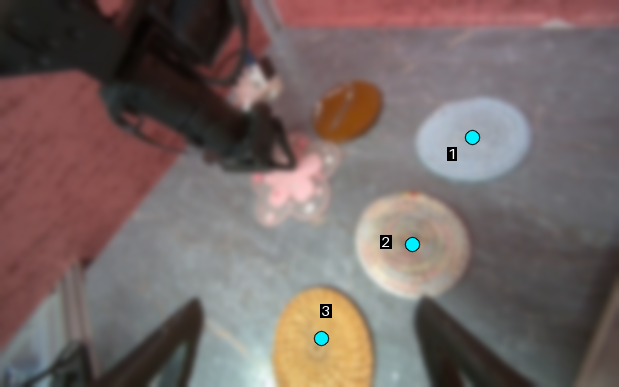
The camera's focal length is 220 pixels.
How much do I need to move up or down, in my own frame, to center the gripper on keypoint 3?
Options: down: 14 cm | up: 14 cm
down: 14 cm
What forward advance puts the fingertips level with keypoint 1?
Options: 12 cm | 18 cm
18 cm
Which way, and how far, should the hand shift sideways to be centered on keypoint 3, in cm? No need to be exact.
right: 2 cm
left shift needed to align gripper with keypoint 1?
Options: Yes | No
No
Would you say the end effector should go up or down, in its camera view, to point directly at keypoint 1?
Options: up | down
up
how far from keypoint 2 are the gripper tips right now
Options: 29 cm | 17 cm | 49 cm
17 cm
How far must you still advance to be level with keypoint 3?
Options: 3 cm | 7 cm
7 cm
